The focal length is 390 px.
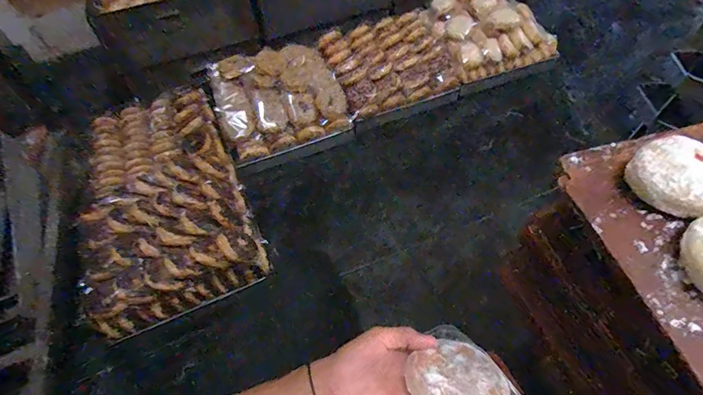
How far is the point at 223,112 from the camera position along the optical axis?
1238mm

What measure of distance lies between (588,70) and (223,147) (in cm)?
145.6

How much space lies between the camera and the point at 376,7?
1459mm

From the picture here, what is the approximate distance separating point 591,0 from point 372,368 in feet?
6.998

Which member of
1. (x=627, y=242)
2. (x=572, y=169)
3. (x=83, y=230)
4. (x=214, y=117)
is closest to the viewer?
(x=627, y=242)

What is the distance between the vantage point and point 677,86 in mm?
1080

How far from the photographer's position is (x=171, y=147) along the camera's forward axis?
1241mm

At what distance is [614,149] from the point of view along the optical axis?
1.489 feet

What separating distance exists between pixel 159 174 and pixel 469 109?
3.384 ft

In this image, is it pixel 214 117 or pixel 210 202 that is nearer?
pixel 210 202

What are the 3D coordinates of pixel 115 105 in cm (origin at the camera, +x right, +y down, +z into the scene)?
(-83.9, -32.8, 140.1)

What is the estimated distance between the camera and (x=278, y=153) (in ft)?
4.152

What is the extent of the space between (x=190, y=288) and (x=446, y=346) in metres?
0.731

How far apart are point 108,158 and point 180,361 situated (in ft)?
2.358

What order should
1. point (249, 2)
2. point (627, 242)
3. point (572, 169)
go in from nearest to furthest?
point (627, 242), point (572, 169), point (249, 2)

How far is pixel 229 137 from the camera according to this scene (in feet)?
4.049

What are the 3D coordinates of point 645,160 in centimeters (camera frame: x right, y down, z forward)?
(28.7, -3.6, 38.5)

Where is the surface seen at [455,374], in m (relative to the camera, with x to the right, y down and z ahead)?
(0.095, 0.161, 0.359)

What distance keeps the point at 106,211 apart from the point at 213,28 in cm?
81.3

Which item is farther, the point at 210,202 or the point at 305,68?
the point at 305,68

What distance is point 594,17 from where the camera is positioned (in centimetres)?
178.3

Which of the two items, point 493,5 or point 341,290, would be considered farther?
point 493,5

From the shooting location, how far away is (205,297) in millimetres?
975
